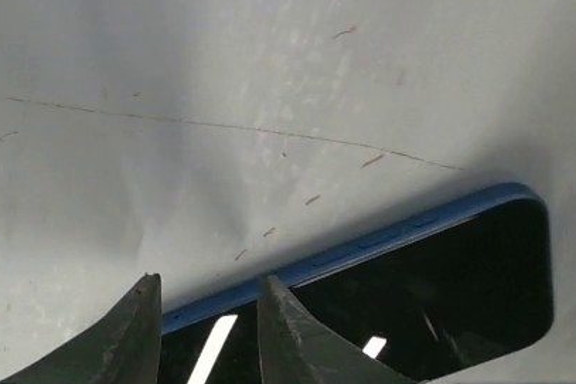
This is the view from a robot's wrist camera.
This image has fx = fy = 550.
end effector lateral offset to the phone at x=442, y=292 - right 7 cm
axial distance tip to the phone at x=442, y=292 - 1 cm
